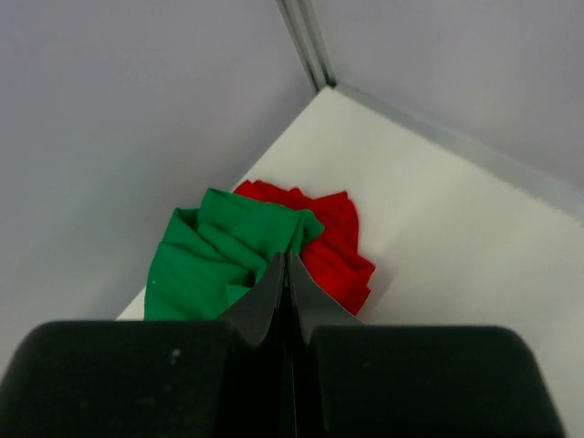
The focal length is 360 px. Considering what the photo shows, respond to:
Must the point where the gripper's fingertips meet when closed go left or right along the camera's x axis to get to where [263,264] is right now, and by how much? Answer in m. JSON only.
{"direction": "left", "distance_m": 0.027}

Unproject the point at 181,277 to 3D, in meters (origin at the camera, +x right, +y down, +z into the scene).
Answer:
(-0.134, 0.068, 0.429)

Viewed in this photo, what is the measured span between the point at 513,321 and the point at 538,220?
112 mm

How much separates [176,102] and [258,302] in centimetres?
38.4

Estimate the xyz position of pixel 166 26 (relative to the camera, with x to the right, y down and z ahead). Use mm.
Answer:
(-129, -199, 362)

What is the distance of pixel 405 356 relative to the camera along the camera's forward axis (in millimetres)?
33

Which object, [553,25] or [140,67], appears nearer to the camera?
[553,25]

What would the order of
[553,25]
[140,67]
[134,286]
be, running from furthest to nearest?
[134,286], [140,67], [553,25]

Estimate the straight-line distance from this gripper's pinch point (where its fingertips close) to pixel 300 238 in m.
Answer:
0.227

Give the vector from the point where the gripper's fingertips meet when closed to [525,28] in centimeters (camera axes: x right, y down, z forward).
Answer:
(17.9, -16.4, 11.9)

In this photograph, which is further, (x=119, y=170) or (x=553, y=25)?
(x=119, y=170)

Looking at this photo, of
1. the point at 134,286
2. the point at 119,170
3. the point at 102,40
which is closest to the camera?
the point at 102,40

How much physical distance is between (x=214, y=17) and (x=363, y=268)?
320 mm

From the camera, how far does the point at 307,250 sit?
1.273 ft

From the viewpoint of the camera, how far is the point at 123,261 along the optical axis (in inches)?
19.90

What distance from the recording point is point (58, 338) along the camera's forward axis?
0.111 ft

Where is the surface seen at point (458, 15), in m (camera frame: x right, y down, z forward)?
(0.141, -0.174, 0.301)

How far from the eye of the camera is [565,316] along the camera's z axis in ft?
1.114

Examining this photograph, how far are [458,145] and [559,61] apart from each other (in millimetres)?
170

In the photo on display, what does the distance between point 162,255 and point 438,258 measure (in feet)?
1.076

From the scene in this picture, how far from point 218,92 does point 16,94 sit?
0.213 m

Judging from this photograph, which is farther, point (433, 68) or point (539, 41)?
point (433, 68)

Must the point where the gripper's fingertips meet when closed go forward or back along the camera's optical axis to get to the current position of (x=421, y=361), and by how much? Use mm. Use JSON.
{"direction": "back", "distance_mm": 117}

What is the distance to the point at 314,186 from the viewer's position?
483 mm

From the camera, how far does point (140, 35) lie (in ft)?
1.148

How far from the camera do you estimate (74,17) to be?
0.306m

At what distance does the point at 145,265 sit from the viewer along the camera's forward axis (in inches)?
21.16
